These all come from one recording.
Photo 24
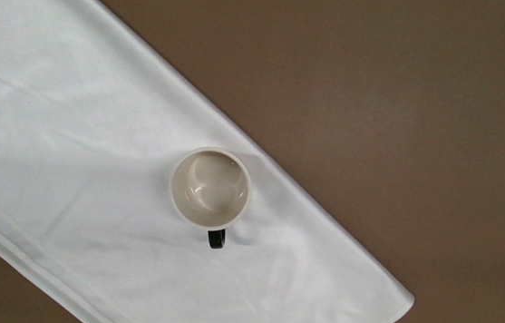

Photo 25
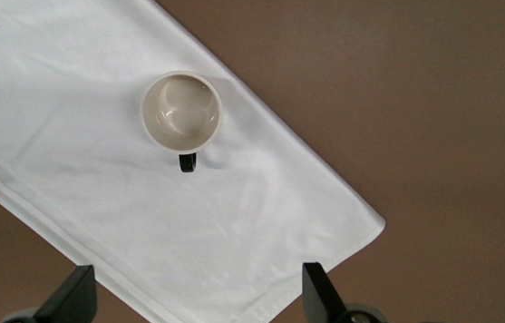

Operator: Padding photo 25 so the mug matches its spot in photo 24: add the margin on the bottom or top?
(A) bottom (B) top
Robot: B
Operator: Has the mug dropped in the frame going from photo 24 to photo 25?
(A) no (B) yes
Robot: A
